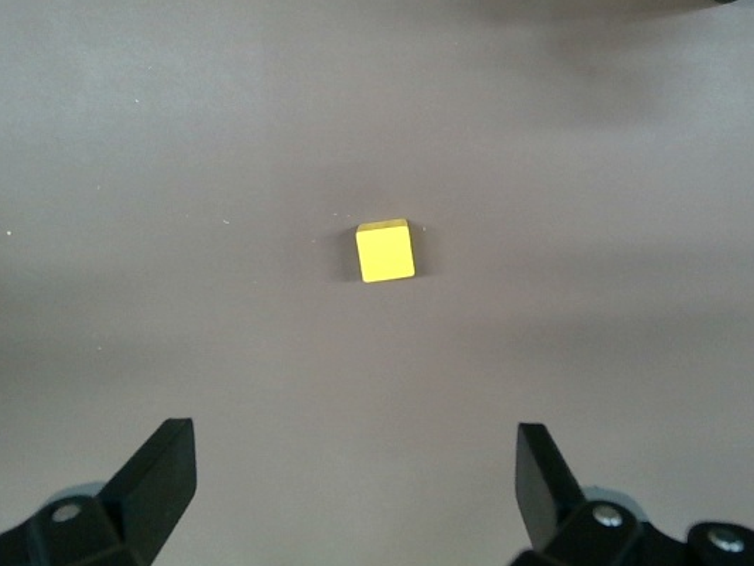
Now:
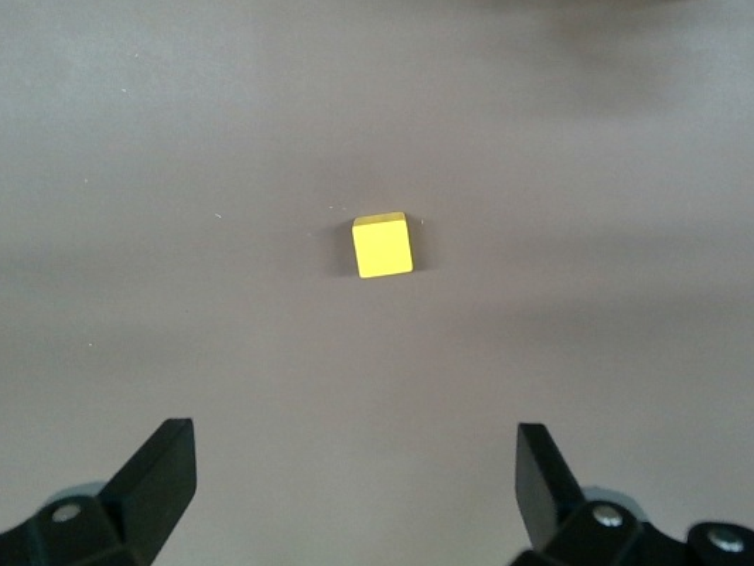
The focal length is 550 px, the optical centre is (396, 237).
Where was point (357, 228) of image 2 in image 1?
[360, 234]
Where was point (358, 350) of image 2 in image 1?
[361, 354]
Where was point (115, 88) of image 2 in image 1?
[128, 99]
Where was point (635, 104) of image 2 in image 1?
[631, 114]
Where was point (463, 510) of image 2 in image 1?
[464, 514]
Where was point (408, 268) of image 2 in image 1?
[410, 273]
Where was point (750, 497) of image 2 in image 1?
[749, 503]
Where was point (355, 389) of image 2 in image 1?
[358, 393]
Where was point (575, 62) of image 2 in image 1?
[571, 75]
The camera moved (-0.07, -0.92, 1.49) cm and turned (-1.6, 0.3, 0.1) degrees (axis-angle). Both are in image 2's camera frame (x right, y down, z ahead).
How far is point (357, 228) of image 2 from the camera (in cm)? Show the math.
Same point in image 1: (360, 234)
Lens distortion: small
Corrected for the turn = (360, 234) rotated by (1.6, -0.3, -0.1) degrees = (357, 219)
Shift in y = 219 - 228 = -9 px, too small to triangulate
Estimated depth ≈ 49.5 cm
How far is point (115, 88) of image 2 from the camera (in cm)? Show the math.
Same point in image 1: (128, 99)
Lens distortion: small
Corrected for the turn = (128, 99) rotated by (1.6, -0.3, -0.1) degrees = (122, 83)
Shift in x = 122 - 115 = 7 px, too small to triangulate
Estimated depth ≈ 51.0 cm
